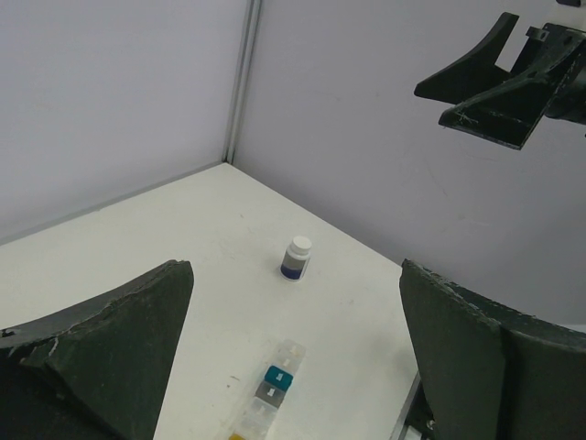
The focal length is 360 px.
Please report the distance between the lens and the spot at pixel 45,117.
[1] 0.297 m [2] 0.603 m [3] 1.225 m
[2] 0.603 m
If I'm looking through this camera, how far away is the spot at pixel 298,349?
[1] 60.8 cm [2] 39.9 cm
[1] 60.8 cm
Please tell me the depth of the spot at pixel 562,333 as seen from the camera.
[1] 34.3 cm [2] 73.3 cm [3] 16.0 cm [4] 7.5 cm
[4] 7.5 cm
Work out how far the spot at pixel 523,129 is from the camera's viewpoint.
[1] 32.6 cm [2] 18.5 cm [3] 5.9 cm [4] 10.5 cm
[1] 32.6 cm
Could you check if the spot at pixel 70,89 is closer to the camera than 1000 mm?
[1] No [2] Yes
[2] Yes
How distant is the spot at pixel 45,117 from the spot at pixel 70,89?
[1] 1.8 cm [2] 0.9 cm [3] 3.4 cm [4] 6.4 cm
[4] 6.4 cm
